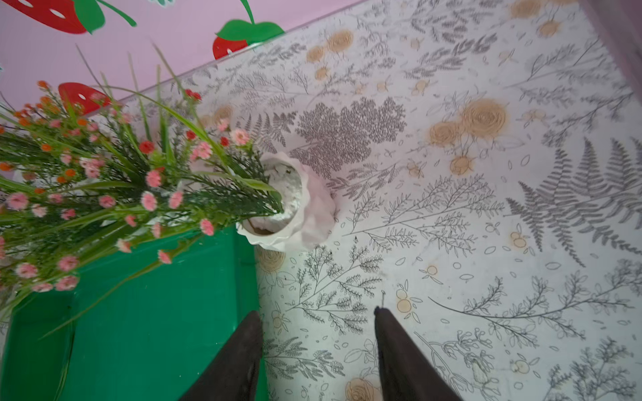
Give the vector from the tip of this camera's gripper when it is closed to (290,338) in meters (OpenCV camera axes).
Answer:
(-0.030, 0.094, 0.152)

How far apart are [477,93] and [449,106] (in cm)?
3.1

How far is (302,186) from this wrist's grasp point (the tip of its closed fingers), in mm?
122

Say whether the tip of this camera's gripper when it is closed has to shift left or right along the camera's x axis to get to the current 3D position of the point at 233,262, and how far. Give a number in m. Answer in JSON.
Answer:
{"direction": "left", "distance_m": 0.084}

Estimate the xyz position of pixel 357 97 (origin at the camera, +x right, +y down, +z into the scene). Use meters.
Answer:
(0.054, -0.124, 0.302)

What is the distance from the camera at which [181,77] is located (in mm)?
450

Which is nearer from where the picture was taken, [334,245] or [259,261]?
[334,245]

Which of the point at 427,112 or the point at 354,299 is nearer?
the point at 354,299

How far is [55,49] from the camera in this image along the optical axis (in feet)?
1.369

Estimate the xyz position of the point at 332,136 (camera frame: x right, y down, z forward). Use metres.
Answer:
(0.020, -0.074, 0.299)

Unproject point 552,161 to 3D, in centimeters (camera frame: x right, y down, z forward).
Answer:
(22.4, -3.1, 21.3)

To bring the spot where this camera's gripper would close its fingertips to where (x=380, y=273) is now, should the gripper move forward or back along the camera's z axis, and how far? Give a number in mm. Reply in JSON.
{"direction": "forward", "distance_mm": 141}

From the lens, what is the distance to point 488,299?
20.2cm

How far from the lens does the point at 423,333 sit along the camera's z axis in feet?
0.690

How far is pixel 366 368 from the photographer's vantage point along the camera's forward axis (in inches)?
8.54

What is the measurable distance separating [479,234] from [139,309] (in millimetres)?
446

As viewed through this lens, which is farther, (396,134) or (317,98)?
(317,98)

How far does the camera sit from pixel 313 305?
249 millimetres

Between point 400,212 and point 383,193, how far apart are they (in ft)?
0.091

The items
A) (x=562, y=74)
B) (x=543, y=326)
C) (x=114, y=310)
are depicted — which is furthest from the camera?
(x=114, y=310)

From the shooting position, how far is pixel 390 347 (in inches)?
3.02

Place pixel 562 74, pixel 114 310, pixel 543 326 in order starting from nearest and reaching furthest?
1. pixel 543 326
2. pixel 562 74
3. pixel 114 310

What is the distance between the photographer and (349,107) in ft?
0.989

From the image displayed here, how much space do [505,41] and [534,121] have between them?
10.1cm

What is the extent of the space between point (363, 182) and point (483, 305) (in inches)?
6.19

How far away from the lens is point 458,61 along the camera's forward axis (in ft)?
0.886

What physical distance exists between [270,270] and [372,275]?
123mm
